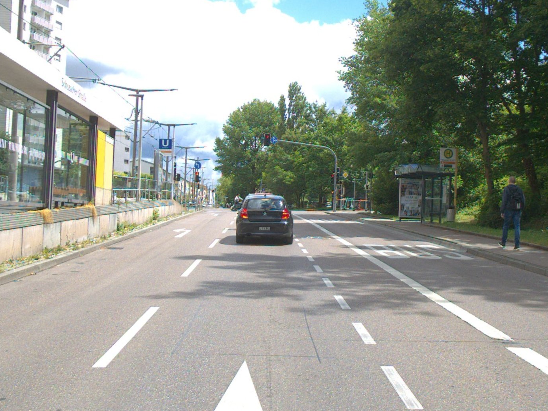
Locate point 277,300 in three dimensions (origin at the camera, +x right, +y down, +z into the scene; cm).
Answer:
(6, 127, 903)

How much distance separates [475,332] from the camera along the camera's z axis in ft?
23.6

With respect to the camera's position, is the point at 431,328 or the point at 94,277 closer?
the point at 431,328

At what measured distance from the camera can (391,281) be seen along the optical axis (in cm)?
1130

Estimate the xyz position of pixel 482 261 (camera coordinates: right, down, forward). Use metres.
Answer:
(4.95, 1.26, 15.12)

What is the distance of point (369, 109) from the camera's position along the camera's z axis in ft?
131

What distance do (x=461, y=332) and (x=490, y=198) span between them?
72.0ft

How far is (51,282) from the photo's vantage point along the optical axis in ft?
35.1

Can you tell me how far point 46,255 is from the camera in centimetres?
1352

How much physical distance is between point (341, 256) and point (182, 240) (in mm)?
6059

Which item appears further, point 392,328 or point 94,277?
point 94,277

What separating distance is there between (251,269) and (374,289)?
10.5 ft

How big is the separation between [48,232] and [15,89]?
3.20 meters

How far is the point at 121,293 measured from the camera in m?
9.52

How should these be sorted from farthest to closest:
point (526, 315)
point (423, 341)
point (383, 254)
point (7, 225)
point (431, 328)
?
point (383, 254)
point (7, 225)
point (526, 315)
point (431, 328)
point (423, 341)

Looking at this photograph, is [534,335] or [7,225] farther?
[7,225]

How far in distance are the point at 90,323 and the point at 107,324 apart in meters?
0.23

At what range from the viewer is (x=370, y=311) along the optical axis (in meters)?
8.37

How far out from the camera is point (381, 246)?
61.3ft

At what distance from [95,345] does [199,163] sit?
4849cm

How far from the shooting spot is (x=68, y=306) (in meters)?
8.53

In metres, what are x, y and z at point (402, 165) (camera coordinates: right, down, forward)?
(7.74, -2.33, 38.41)

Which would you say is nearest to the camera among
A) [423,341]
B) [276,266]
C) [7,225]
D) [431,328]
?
[423,341]
